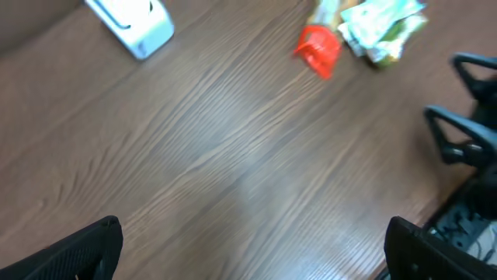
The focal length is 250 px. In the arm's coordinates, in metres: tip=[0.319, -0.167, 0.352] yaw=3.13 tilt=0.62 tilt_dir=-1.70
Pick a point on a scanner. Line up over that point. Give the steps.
Scanner: pixel (133, 22)
Spot straight below the gripper: (230, 191)
Offset right in the picture ~ -0.169 m
Offset up in the picture ~ 0.274 m
Picture right, in the arm's axes = (cos(yaw), sin(yaw)) = (cos(3.13), sin(3.13)) = (-1.000, 0.012)
Picture up, in the arm's axes = (-sin(yaw), cos(yaw)) = (-0.012, -1.000)
Move = offset right * picture right + offset up * picture up = -0.169 * (-1.000, 0.012) + 0.274 * (-0.012, -1.000) = (0.166, -0.276) m
Goal = tip + move = (0.319, -0.167) + (0.166, -0.276) = (0.485, -0.443) m
Distance to move = sqrt(0.166**2 + (-0.276)**2) = 0.322 m
Already lined up (within 0.02 m)? 0.322 >= 0.02, so no
